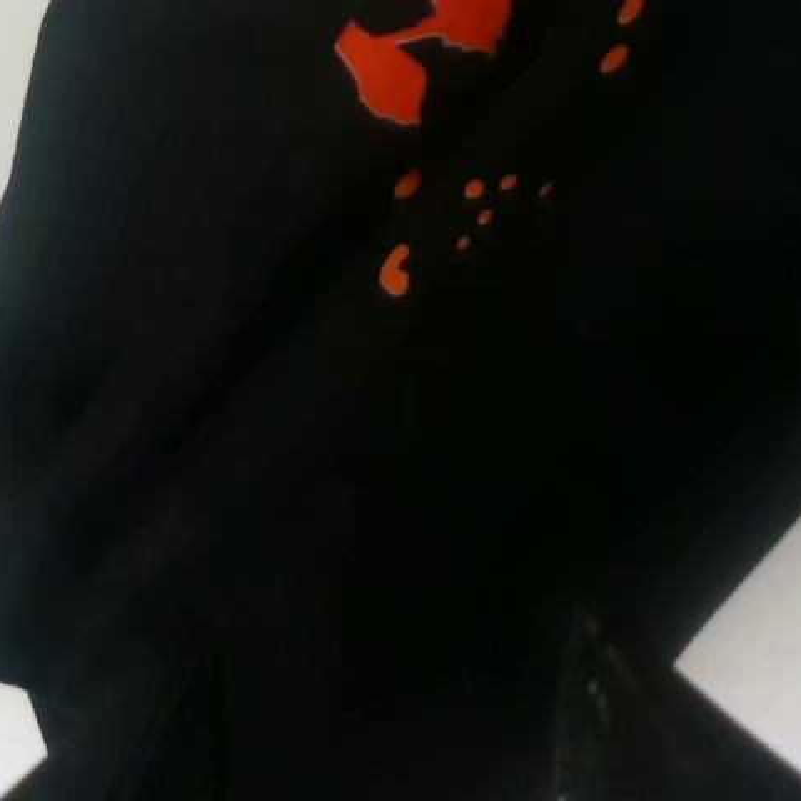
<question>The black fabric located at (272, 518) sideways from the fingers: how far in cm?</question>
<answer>left: 1.7 cm</answer>
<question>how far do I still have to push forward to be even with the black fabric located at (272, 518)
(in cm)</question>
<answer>5.8 cm</answer>
